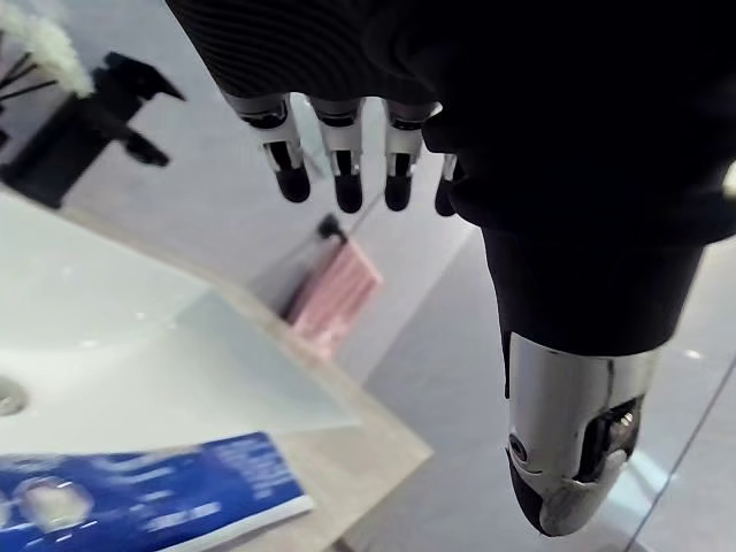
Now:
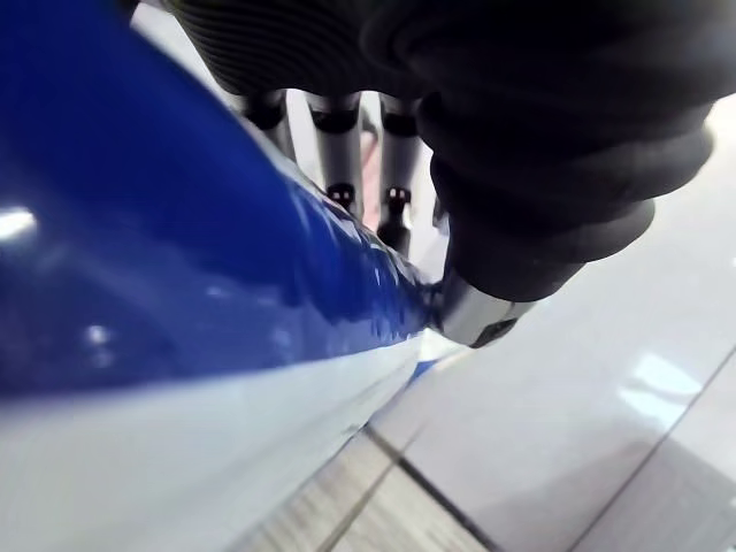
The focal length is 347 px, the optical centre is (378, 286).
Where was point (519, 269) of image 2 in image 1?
on the gripper
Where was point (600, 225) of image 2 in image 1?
on the gripper
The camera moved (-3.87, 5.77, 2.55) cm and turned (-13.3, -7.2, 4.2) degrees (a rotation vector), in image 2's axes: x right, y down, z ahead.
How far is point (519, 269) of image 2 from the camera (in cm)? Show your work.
Same point in image 1: it moves with the camera, so can't triangulate
Depth by eye ≈ 9.0 cm
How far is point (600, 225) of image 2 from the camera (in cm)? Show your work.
Same point in image 1: it moves with the camera, so can't triangulate
Depth by eye ≈ 7.1 cm
